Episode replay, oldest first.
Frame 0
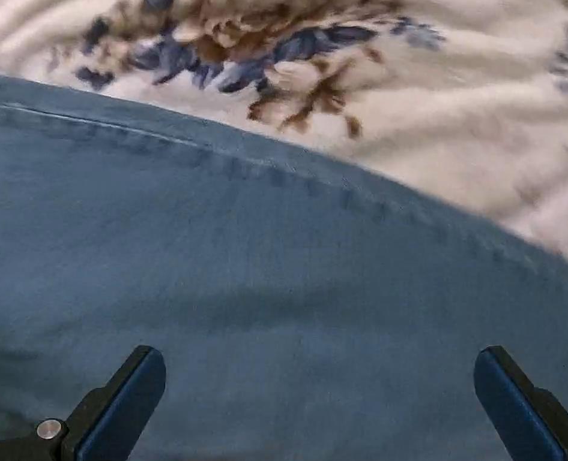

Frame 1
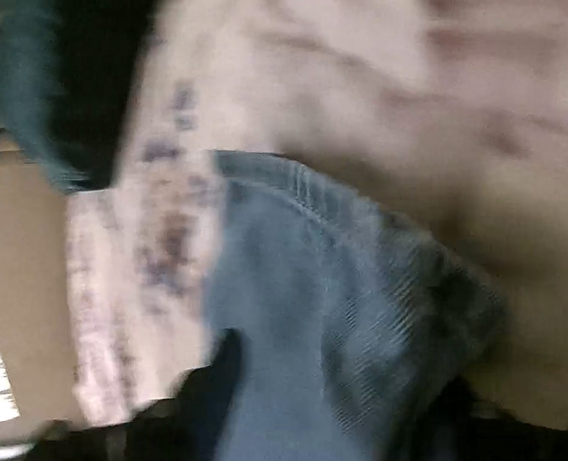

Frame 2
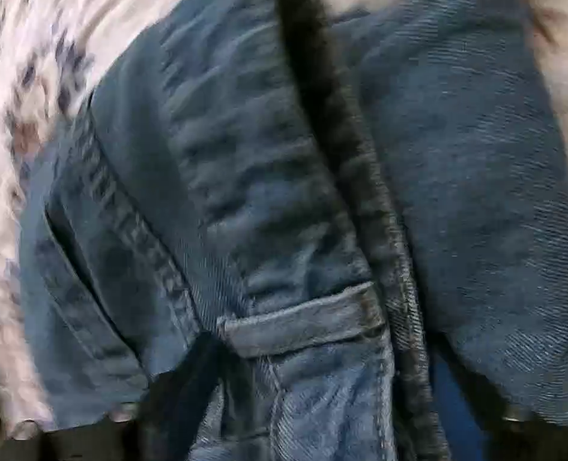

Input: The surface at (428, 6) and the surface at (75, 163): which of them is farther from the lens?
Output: the surface at (75, 163)
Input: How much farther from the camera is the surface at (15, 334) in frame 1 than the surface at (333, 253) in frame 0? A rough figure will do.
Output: 120 centimeters
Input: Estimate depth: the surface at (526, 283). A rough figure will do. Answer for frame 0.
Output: ~20 centimeters
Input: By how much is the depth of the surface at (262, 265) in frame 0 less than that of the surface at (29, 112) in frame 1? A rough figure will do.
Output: 13 centimeters
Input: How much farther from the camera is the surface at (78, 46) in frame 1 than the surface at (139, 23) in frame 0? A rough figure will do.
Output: 11 centimeters
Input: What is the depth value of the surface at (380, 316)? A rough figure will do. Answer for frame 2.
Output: ~9 centimeters
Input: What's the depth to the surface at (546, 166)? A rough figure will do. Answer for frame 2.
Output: ~7 centimeters
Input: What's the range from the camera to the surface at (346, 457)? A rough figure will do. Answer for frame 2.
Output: ~9 centimeters
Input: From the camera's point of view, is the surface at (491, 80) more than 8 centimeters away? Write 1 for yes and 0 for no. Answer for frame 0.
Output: 1
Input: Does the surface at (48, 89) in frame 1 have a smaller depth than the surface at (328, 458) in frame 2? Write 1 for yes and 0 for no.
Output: 0
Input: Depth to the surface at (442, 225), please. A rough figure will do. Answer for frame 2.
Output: ~9 centimeters
